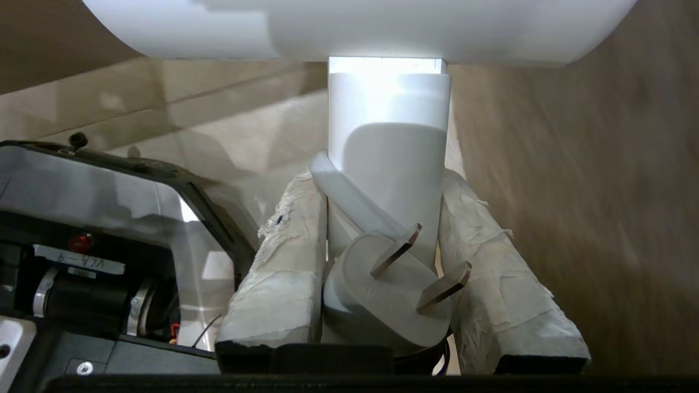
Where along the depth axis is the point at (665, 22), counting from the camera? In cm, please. Approximately 35.3 cm.
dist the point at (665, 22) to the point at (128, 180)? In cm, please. Approximately 67.4 cm.
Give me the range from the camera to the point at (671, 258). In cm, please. Approximately 34.6 cm.
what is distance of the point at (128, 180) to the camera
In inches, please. Approximately 20.0 in.
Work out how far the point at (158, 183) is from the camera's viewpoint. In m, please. Approximately 0.511 m.
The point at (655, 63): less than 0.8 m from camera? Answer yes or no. Yes.
